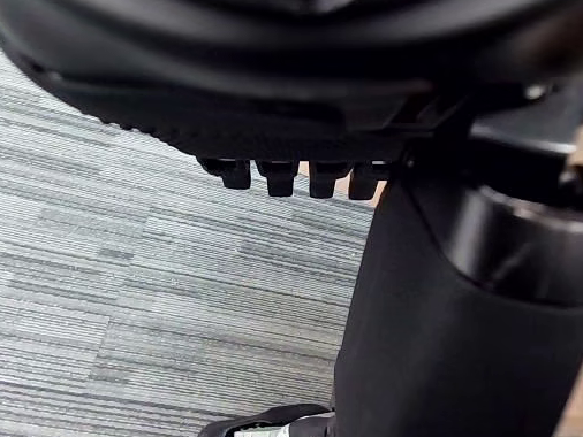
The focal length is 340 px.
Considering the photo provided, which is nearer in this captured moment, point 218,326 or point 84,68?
point 84,68

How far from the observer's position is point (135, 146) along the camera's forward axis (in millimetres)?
580

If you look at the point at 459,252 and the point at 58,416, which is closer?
the point at 459,252

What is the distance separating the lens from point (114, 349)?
18.60 inches

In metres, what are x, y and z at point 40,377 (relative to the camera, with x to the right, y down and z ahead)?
(-0.318, 0.203, 0.448)

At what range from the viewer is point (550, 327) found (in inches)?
1.64

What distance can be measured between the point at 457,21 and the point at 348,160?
0.119 feet

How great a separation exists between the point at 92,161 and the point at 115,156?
0.110 feet

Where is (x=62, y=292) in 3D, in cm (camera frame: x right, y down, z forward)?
(-31.3, 10.2, 48.6)

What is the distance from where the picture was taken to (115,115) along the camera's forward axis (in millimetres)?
64

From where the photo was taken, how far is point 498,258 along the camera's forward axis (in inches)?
1.68

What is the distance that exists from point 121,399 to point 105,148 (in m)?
0.375

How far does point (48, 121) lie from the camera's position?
0.570 metres

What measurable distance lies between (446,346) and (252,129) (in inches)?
1.94

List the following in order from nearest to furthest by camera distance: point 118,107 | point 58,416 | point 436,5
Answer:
1. point 436,5
2. point 118,107
3. point 58,416

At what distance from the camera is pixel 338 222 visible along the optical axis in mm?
600

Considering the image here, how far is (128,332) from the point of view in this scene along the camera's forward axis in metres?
0.482

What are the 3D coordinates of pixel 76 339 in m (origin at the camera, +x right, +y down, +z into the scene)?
(-0.286, 0.162, 0.469)

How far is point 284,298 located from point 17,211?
1.332 ft

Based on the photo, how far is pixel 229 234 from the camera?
55.7 cm

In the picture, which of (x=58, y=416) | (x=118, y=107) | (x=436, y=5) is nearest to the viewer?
(x=436, y=5)

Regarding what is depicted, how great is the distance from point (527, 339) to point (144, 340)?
0.520 m

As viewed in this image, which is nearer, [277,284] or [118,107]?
[118,107]
